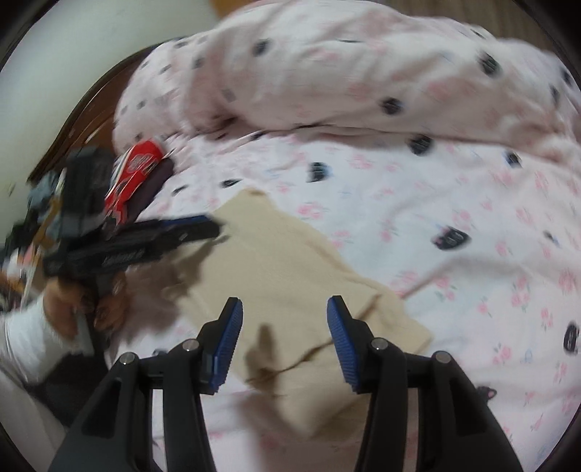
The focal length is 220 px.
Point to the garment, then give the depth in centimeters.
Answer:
[276,261], 18.8 centimeters

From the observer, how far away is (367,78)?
17.6 centimetres

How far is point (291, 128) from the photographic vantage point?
32.0 centimetres

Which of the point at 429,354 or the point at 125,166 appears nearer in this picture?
the point at 429,354

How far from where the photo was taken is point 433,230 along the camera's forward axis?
0.523ft

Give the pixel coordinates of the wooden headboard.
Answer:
[91,109]

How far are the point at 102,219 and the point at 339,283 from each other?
218mm

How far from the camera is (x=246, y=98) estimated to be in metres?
0.316

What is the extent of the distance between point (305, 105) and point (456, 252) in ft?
0.796

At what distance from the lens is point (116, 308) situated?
0.583 feet

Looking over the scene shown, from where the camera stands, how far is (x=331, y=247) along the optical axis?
0.181m

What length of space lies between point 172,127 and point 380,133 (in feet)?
2.253

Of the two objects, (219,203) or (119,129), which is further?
(119,129)

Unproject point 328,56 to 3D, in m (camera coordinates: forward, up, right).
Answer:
(0.179, 0.208, 0.049)

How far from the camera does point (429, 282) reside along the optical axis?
145 mm

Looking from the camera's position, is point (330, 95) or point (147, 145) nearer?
point (330, 95)

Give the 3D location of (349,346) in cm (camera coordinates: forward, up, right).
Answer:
(7.8, -4.0, 2.5)

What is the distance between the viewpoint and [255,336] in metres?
0.152

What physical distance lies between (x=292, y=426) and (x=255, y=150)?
37.8 centimetres
